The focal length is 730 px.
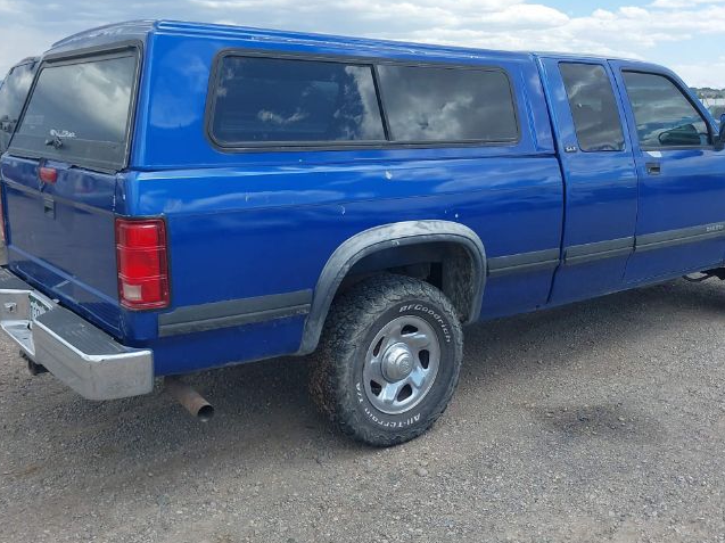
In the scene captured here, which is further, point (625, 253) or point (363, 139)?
point (625, 253)

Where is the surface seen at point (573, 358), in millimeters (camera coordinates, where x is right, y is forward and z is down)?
(1427, 4975, 585)

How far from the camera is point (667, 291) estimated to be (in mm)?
6548

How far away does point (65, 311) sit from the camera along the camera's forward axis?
3.36 meters

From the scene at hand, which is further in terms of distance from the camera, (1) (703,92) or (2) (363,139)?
(1) (703,92)

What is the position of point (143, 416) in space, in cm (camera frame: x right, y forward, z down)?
(-120, 411, 79)

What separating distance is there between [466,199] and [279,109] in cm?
107

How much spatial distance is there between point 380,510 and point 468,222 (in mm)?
1460

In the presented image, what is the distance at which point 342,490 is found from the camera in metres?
3.38

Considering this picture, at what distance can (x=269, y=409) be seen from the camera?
165 inches

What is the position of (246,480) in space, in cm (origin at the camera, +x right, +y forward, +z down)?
(-54, 347, 97)

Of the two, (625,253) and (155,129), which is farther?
(625,253)

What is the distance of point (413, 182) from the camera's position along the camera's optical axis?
3545 mm

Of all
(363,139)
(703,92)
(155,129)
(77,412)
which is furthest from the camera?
(703,92)

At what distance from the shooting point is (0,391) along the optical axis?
4394mm

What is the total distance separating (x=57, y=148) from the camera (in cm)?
349

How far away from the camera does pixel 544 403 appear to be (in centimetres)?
427

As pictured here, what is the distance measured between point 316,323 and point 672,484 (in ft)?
5.88

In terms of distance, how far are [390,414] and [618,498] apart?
3.66 ft

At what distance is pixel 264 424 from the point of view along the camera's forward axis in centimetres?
401

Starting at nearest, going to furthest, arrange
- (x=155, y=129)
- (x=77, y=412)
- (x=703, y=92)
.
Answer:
(x=155, y=129)
(x=77, y=412)
(x=703, y=92)

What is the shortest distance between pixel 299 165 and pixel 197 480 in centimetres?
154

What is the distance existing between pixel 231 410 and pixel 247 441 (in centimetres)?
38
